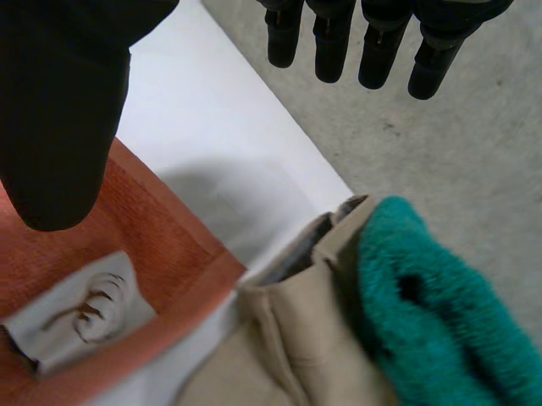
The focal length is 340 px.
Tell me the distance from the viewpoint to point <254, 78>. Answer: 0.526 m
Can you tell how far point <26, 343> is from the camera? Answer: 0.122 m
How far from the camera would you say point <268, 386> is? Answer: 0.147 m
Which is at a greater distance from the camera, point <254, 159> or point <278, 372>? Answer: point <254, 159>
Give me the depth of point <70, 252>. Answer: 0.150 m
